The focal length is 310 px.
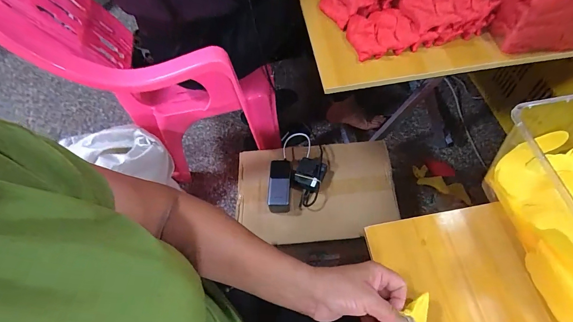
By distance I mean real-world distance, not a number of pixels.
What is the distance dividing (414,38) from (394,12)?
80mm

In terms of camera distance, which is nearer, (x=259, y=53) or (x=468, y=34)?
(x=468, y=34)

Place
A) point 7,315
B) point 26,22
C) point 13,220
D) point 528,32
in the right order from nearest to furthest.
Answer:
1. point 7,315
2. point 13,220
3. point 528,32
4. point 26,22

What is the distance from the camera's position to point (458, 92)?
1.140 m

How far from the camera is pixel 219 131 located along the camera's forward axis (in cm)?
118.3

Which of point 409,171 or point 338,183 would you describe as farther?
point 409,171

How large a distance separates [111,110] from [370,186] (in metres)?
1.091

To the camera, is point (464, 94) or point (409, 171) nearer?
point (409, 171)

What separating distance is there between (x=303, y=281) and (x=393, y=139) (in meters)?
0.946

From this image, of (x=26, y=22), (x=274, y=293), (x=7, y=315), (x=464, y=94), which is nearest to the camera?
(x=7, y=315)

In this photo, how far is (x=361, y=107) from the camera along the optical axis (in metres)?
0.957

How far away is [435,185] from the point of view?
0.980m

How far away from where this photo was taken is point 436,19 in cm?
52.5

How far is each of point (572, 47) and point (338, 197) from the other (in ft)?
1.799

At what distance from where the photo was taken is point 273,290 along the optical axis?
32.2 cm

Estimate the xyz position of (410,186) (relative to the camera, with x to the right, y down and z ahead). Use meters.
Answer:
(0.425, 0.090, 1.014)

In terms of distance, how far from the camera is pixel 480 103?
115.1 centimetres

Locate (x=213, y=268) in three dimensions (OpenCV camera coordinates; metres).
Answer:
(-0.081, 0.122, 0.347)

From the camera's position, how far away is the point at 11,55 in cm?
126.3

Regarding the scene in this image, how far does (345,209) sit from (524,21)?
521 mm

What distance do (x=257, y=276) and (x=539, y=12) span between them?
555 mm

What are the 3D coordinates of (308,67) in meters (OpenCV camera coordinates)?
(0.064, -0.255, 0.848)

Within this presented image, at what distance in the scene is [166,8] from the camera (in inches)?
31.16
